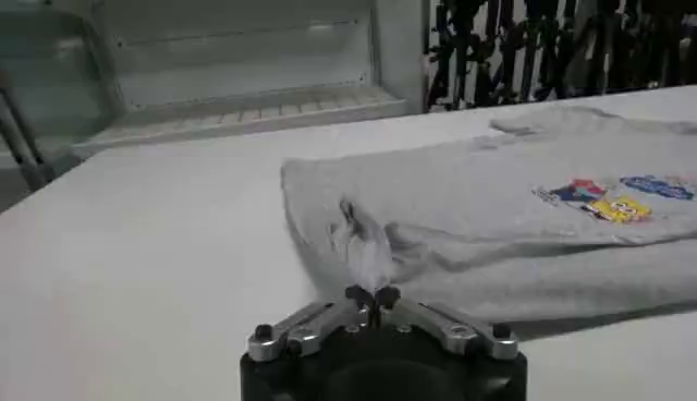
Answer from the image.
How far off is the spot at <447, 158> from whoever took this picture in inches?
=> 17.8 inches
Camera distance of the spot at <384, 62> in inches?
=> 46.6 inches
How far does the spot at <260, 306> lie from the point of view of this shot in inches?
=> 10.4 inches
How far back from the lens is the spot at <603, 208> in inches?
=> 13.1 inches
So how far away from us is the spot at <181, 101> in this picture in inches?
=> 49.5 inches
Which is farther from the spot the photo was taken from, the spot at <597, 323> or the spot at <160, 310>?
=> the spot at <160, 310>
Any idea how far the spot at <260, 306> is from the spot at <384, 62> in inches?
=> 42.7 inches
